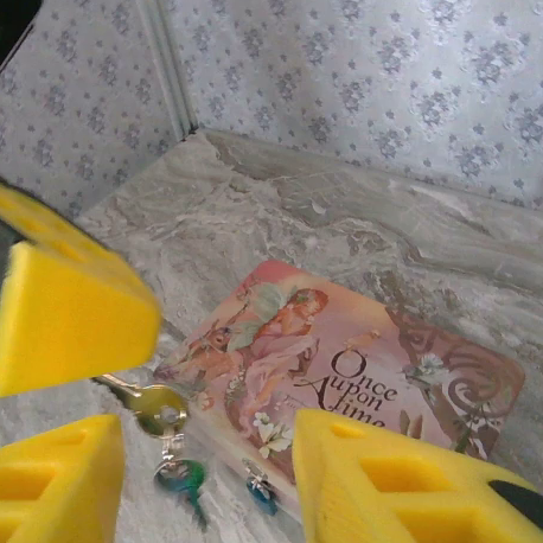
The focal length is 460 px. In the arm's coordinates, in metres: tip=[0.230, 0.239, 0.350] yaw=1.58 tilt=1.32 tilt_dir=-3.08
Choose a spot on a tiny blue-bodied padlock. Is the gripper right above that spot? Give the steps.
Tiny blue-bodied padlock: at (261, 492)
Where the gripper would land: below the image
Error right in the image: about -0.023 m
Error up in the image: about 0.112 m
Image right, in the arm's axes = (cos(yaw), sin(yaw)) = (cos(1.58), sin(1.58)) = (-0.009, 1.000)
Image up, in the arm's axes = (-sin(yaw), cos(yaw)) = (-1.000, -0.009)
Move = error right * image right + error up * image up = -0.023 * (-0.009, 1.000) + 0.112 * (-1.000, -0.009) = (-0.112, -0.024) m
Target = tip + move = (0.230, 0.239) + (-0.112, -0.024) = (0.118, 0.215) m
Length of the move = sqrt((-0.112)^2 + (-0.024)^2) = 0.115 m
Lined up (within 0.02 m)? 0.115 >= 0.02, so no
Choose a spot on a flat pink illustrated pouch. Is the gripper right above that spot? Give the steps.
Flat pink illustrated pouch: at (356, 371)
Where the gripper would land: below the image
Error right in the image: about 0.069 m
Error up in the image: about 0.175 m
Image right, in the arm's axes = (cos(yaw), sin(yaw)) = (cos(1.58), sin(1.58)) = (-0.009, 1.000)
Image up, in the arm's axes = (-sin(yaw), cos(yaw)) = (-1.000, -0.009)
Move = error right * image right + error up * image up = 0.069 * (-0.009, 1.000) + 0.175 * (-1.000, -0.009) = (-0.176, 0.067) m
Target = tip + move = (0.230, 0.239) + (-0.176, 0.067) = (0.054, 0.306) m
Length of the move = sqrt((-0.176)^2 + 0.067^2) = 0.188 m
Lined up (within 0.02 m)? 0.188 >= 0.02, so no
